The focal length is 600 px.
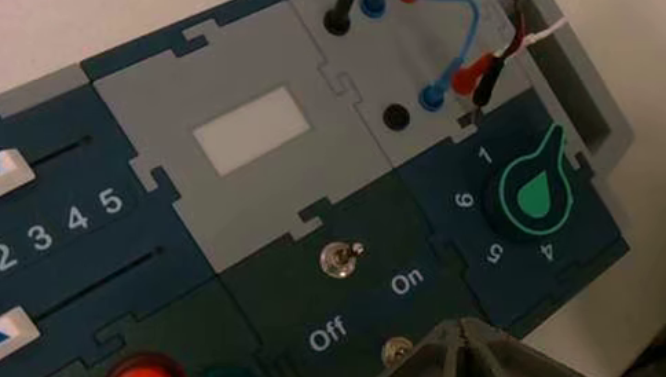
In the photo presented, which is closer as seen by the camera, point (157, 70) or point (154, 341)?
point (154, 341)

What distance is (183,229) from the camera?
273 mm

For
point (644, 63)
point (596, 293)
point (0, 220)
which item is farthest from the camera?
point (644, 63)

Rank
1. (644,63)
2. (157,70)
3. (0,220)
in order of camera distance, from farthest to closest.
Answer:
(644,63), (157,70), (0,220)

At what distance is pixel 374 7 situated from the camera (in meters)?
0.314

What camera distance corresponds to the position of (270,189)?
28.5 centimetres

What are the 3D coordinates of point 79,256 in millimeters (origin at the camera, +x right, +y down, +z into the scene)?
(-103, 29, 261)

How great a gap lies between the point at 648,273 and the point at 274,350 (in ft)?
0.975

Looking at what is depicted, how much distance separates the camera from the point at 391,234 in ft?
0.958

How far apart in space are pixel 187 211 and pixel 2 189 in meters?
0.069

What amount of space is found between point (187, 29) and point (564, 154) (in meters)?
0.204

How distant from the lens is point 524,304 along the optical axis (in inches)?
11.70

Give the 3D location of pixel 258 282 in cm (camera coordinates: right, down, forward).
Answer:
(-3.3, 4.3, 27.4)

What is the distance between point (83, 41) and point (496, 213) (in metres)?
0.247

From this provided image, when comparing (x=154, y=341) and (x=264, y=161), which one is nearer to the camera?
(x=154, y=341)

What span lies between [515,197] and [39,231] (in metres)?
0.210

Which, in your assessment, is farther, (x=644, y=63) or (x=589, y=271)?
(x=644, y=63)

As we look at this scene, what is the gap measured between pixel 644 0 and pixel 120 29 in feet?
1.311

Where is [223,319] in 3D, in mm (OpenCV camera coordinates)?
(-47, 58, 267)

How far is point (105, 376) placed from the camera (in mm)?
252

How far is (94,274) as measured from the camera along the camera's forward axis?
0.261 m

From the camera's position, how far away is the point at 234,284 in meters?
0.272

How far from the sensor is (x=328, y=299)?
0.913 feet
